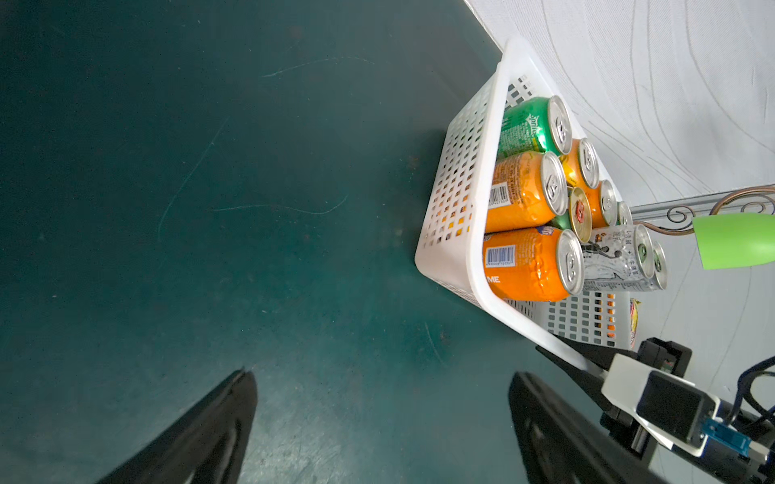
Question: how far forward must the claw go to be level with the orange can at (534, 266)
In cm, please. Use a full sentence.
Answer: The remaining forward travel before the fingers are even with the orange can at (534, 266) is 13.1 centimeters.

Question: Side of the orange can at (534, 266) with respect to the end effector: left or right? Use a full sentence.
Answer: For alignment with the orange can at (534, 266), the direction of travel is right.

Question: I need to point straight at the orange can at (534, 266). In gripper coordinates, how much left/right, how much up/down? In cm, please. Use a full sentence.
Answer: Move the gripper 12.8 centimeters to the right and 3.8 centimeters down.

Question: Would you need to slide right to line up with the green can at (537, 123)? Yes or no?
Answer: yes

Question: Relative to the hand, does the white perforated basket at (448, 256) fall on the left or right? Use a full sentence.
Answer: To reach the white perforated basket at (448, 256), the hand has to go right.

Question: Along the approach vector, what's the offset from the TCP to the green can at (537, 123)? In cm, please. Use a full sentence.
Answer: The fingertips would draw even with the green can at (537, 123) after a forward move of 20.3 centimeters.

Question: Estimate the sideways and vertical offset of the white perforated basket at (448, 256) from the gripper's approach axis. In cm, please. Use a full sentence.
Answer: Move the gripper 5.3 centimeters to the right and 2.7 centimeters down.

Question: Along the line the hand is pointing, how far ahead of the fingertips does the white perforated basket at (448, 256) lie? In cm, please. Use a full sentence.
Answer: The approach depth from the fingertips to the white perforated basket at (448, 256) is about 12.8 centimeters.

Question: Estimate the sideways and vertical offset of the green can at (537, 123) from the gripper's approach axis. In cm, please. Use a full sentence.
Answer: The gripper should go 14.2 centimeters to the right and 6.1 centimeters up.

